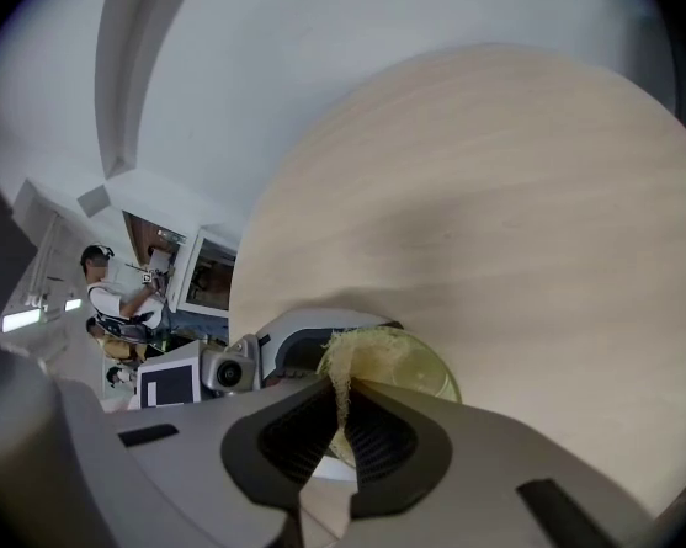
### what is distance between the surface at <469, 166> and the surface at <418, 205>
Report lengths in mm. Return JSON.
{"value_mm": 83}

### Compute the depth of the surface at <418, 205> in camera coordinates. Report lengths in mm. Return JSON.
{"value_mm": 210}

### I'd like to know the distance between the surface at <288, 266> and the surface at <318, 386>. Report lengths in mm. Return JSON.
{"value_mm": 249}

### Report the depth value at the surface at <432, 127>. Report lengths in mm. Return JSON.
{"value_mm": 229}

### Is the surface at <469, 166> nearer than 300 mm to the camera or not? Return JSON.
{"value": true}

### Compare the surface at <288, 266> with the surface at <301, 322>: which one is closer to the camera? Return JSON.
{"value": "surface at <301, 322>"}

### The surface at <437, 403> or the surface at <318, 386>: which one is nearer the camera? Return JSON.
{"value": "surface at <437, 403>"}

